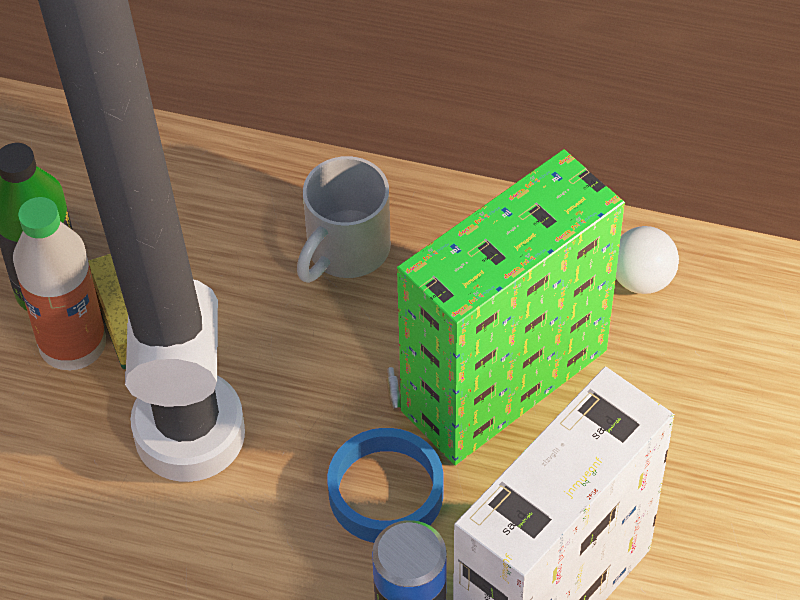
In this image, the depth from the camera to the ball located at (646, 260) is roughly 5.8 feet.
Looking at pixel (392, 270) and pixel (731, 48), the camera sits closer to pixel (392, 270).
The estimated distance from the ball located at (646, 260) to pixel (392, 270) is 0.7 feet.
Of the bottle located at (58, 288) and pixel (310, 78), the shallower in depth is the bottle located at (58, 288).
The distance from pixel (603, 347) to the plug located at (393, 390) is 0.6 feet.
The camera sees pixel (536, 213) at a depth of 5.2 feet.
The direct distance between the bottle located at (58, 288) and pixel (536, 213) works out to 1.3 feet.
